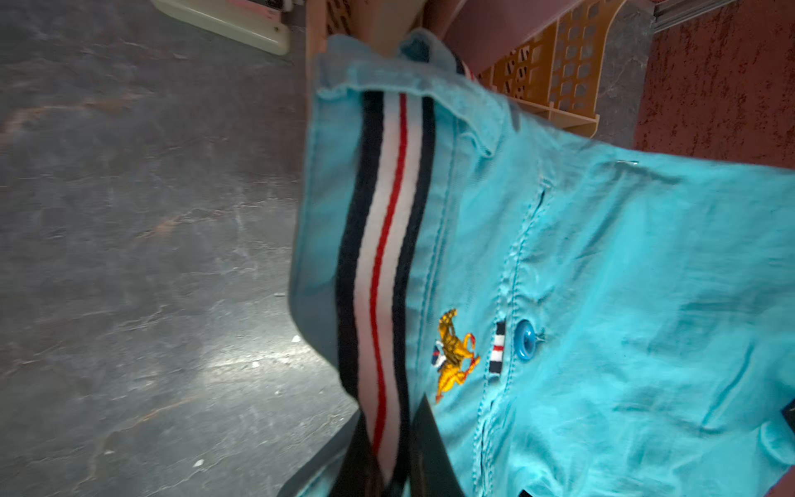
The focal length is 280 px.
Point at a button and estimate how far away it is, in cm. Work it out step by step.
Pixel: (524, 339)
Edge pixels: (525, 319), (525, 361)
Apparent size = 361 - 319 = 42 px
Real size ≈ 2.5 cm
Distance from the camera = focal length × real size / apparent size = 280 × 2.5 / 42 = 16.7 cm
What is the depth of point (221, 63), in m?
0.257
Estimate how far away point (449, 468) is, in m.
0.063
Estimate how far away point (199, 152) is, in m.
0.261
